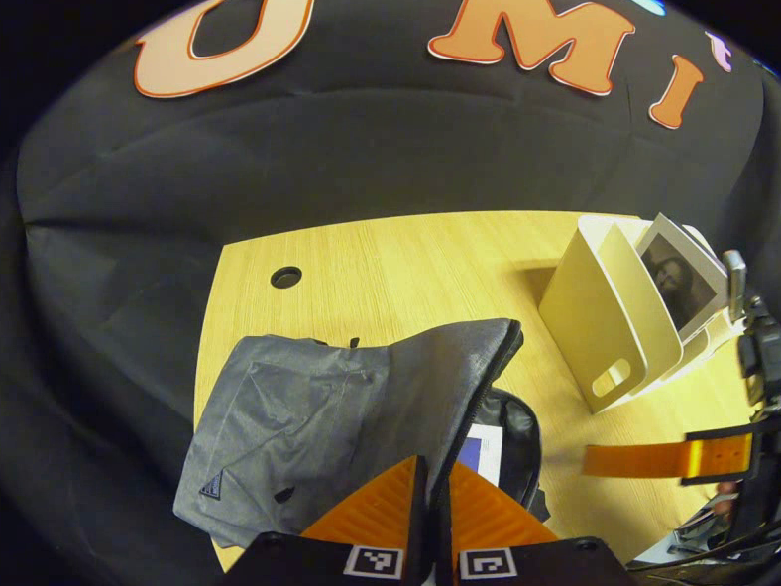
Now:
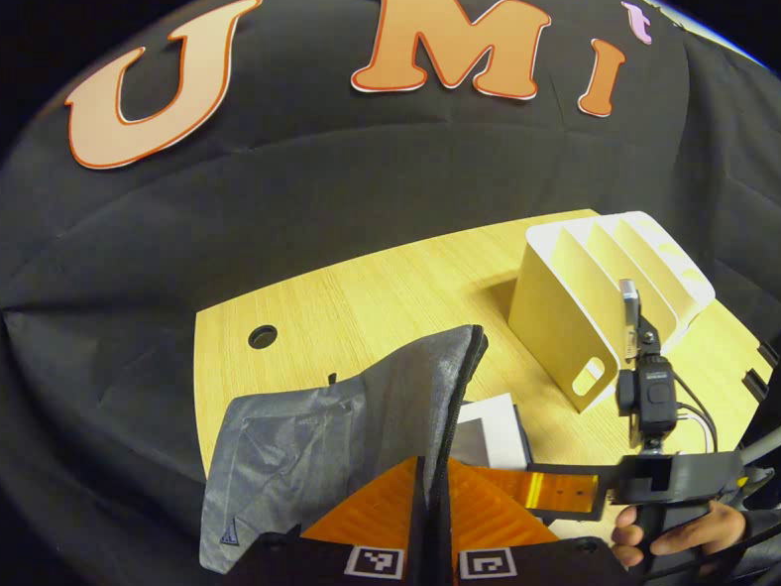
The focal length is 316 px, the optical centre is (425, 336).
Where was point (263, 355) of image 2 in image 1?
[282, 296]
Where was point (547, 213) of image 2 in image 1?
[595, 211]
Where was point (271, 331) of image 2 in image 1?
[295, 273]
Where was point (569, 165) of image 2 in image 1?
[627, 168]
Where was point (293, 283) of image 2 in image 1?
[328, 230]
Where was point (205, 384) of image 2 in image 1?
[217, 317]
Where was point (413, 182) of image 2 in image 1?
[471, 153]
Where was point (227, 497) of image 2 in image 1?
[216, 443]
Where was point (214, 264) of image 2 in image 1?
[252, 201]
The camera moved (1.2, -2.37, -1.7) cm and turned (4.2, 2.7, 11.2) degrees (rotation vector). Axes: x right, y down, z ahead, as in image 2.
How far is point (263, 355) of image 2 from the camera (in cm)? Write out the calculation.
Match in image 1: (282, 296)
Lens distortion: too large to triangulate
Depth by eye ≈ 49.0 cm
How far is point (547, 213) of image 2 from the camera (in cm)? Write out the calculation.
Match in image 1: (595, 211)
Lens distortion: too large to triangulate
Depth by eye ≈ 80.9 cm
